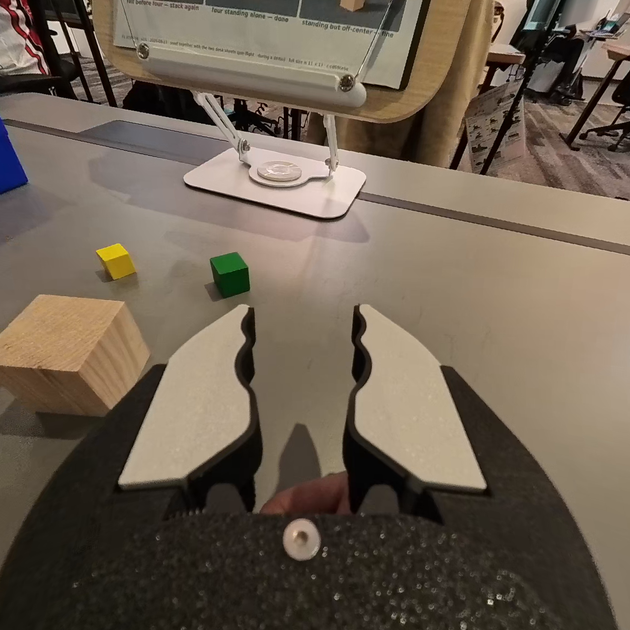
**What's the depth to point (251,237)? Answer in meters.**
about 0.329 meters

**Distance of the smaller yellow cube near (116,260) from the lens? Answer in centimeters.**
about 25.4 centimeters

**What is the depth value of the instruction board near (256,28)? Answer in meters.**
about 0.277 meters

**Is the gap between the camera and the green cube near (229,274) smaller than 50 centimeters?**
yep

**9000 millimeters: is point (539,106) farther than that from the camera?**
nope

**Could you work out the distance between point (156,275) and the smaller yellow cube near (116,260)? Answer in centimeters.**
about 3.2 centimeters

